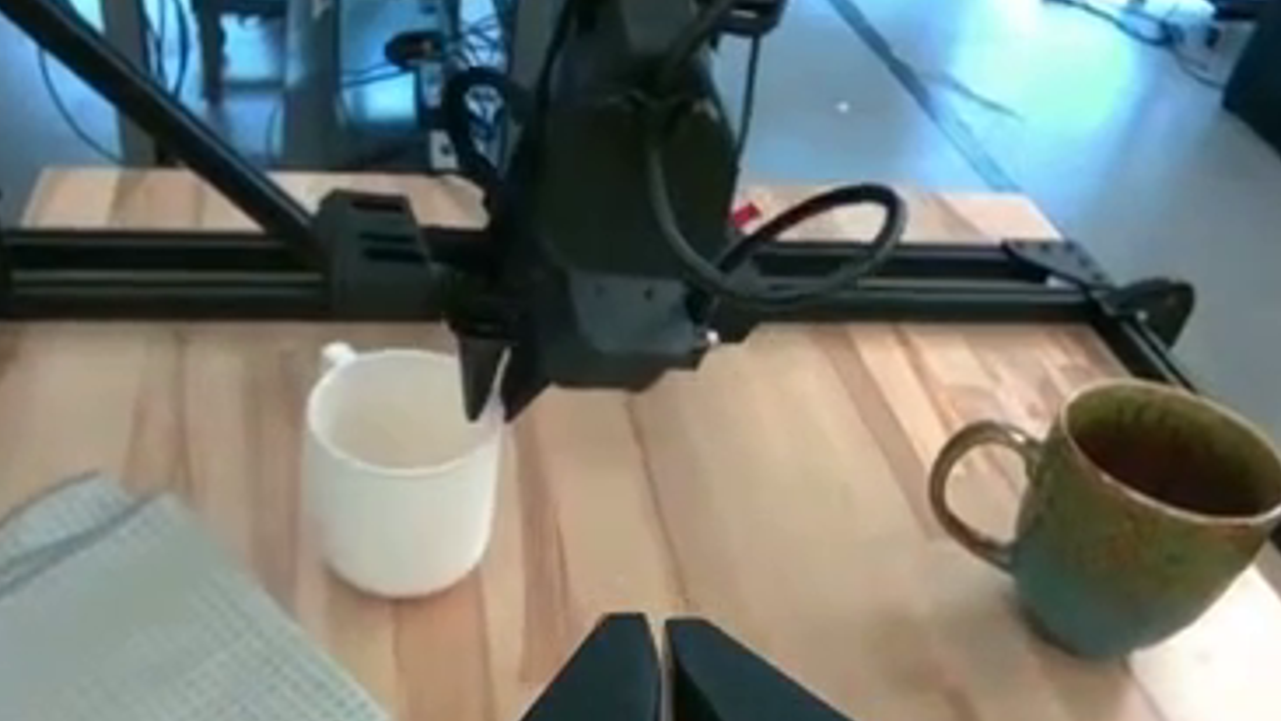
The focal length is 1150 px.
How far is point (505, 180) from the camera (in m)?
0.39
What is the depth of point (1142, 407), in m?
0.56
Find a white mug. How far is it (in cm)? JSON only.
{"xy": [397, 460], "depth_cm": 54.1}
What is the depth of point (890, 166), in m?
3.13
